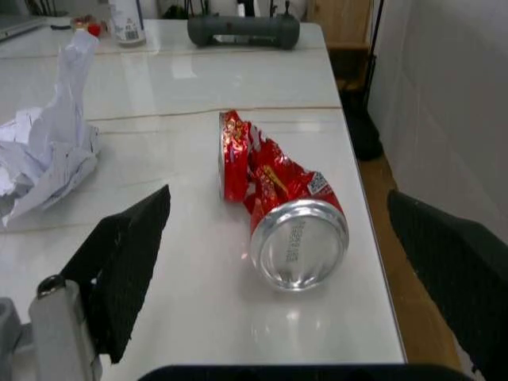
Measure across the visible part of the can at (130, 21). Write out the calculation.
Real size ~ 5.6 cm
Opposite edges: (112, 23), (142, 21)
Size in the image = sqrt((142 - 112)**2 + (23 - 21)**2) = 30 px
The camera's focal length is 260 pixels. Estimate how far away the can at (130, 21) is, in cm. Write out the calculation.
Depth = focal length * real size / size in the image = 260 * 5.6 / 30 = 48.5 cm
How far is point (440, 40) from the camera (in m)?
1.002
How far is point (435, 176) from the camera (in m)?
1.026
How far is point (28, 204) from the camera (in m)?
0.185
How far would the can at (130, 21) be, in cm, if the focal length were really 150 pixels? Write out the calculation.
Depth = focal length * real size / size in the image = 150 * 5.6 / 30 = 28.0 cm
